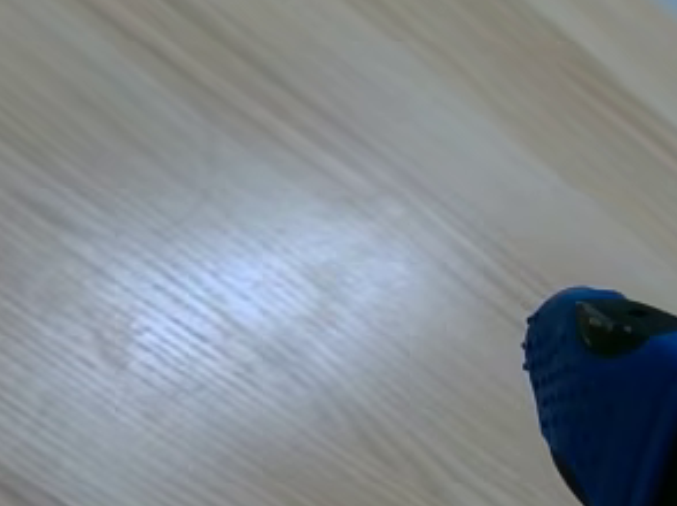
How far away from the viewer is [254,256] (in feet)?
1.147

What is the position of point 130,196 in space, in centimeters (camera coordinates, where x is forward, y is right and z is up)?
(33.3, -7.8, 2.1)

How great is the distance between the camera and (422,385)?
36.4cm

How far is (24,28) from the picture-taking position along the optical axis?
0.337 metres

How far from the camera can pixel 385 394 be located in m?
0.356

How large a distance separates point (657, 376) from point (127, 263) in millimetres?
255

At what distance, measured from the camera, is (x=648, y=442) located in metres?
0.095

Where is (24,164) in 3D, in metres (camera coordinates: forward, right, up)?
(0.318, -0.113, 0.032)

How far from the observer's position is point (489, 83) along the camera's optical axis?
440 millimetres

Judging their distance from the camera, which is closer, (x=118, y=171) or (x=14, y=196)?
(x=14, y=196)

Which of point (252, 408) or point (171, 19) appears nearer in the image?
point (252, 408)

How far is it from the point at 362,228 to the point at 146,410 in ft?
0.399

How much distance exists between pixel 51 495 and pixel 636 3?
0.406 metres

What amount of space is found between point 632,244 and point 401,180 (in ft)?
0.423

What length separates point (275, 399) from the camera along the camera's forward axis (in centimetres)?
33.3

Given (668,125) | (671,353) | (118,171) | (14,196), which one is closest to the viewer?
(671,353)

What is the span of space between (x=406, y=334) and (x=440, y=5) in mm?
170

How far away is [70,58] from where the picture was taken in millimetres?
341

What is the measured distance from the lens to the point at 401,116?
1.339ft

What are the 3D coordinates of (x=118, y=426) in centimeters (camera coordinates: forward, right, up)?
(30.3, -7.5, -6.0)

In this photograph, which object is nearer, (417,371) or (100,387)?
(100,387)

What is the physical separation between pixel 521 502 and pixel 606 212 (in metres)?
0.155

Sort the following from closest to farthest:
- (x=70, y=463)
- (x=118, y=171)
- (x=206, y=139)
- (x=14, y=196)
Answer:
(x=70, y=463)
(x=14, y=196)
(x=118, y=171)
(x=206, y=139)
